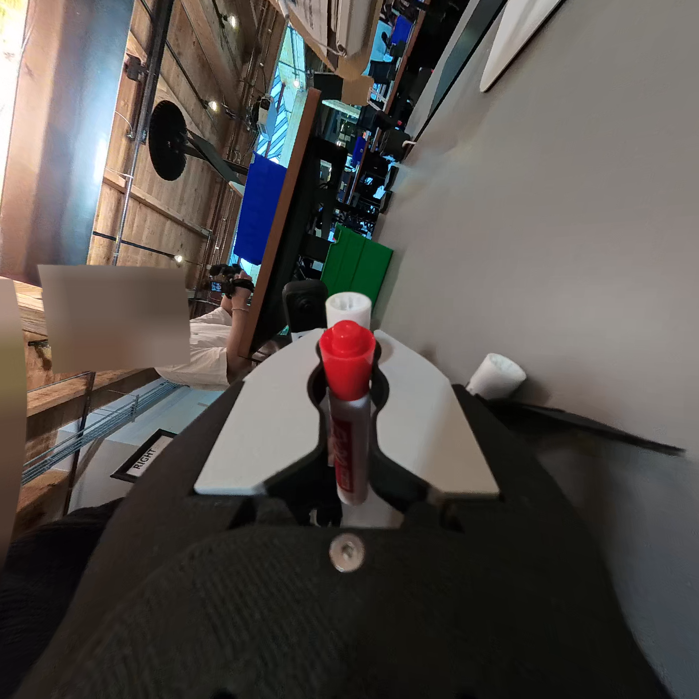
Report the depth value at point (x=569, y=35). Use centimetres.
17.7
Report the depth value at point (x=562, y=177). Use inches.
5.8
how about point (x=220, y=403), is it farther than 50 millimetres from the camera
Yes.
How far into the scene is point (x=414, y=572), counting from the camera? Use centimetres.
4.8
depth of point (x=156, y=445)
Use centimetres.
97.6
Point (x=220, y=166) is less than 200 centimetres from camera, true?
Yes.
